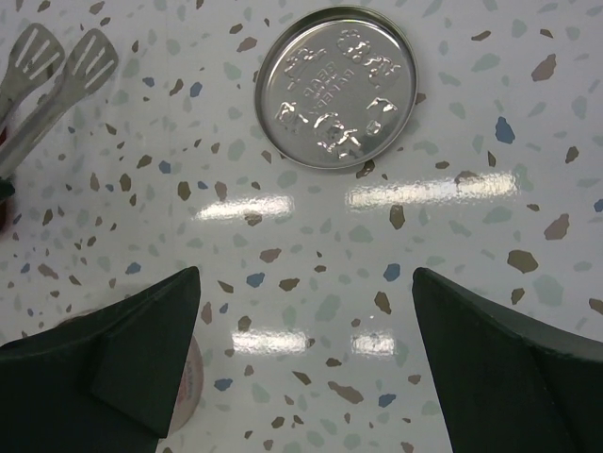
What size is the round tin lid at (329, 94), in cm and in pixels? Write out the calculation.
Real size ≈ 13.8 cm
Endpoints: (277, 148), (397, 27)
Size in the image = √((397 - 277)² + (148 - 27)²) = 170 px
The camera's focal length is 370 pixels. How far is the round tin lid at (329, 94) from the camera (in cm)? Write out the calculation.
Depth = focal length × real size / size in the image = 370 × 13.8 / 170 = 30.0 cm
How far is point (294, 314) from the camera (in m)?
0.32
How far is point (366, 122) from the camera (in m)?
0.31
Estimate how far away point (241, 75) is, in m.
0.34
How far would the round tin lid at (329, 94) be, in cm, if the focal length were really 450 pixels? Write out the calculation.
Depth = focal length × real size / size in the image = 450 × 13.8 / 170 = 36.5 cm
